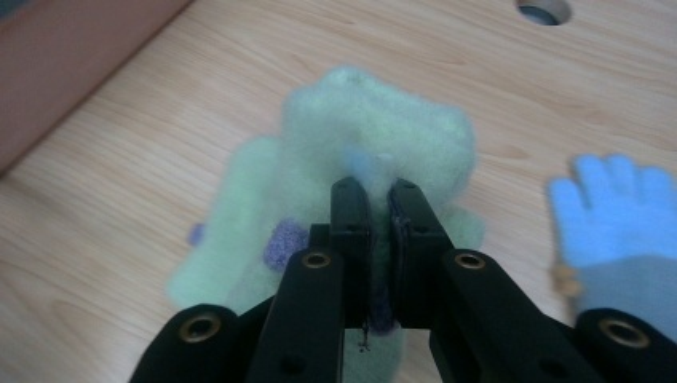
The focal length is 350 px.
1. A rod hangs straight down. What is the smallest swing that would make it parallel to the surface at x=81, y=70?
4°
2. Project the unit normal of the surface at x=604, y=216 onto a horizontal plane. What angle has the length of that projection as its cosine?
83°
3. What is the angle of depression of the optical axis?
64°
